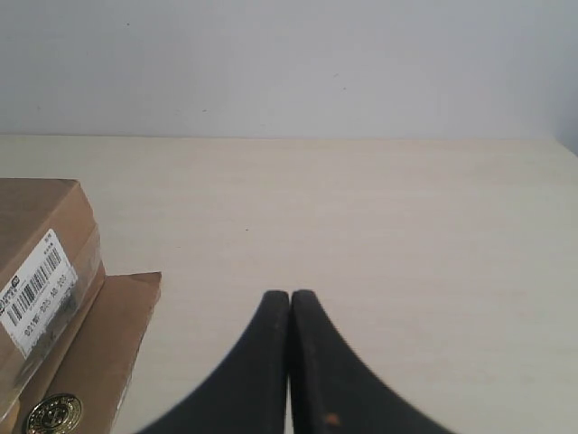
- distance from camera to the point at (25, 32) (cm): 60.7
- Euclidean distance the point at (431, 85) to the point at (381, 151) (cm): 11.8
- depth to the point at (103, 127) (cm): 69.1
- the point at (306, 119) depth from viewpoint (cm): 68.6
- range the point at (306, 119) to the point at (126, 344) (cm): 44.0
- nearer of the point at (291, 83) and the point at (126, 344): point at (126, 344)
